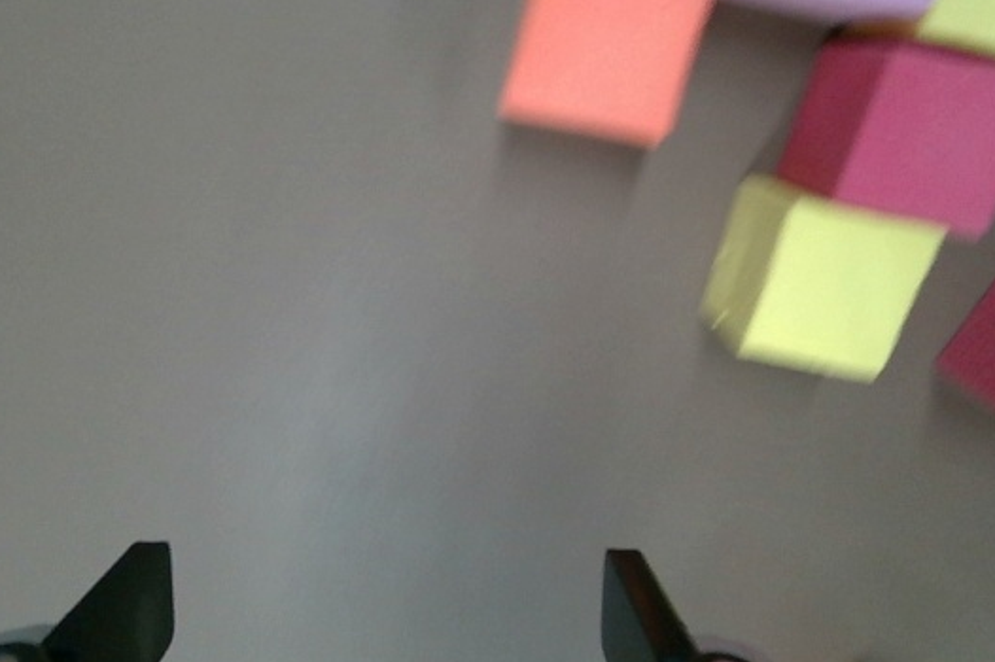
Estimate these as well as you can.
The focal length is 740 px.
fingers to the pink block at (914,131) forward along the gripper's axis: 10.7 centimeters
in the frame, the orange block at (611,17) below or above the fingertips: above
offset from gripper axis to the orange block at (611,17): right by 7.2 centimeters; up by 15.6 centimeters
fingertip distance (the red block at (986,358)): 30.2 centimeters
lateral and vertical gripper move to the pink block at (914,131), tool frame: right by 18.2 centimeters; up by 11.8 centimeters
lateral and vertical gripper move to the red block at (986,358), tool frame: right by 25.4 centimeters; up by 2.7 centimeters
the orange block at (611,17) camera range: 25.4 centimeters
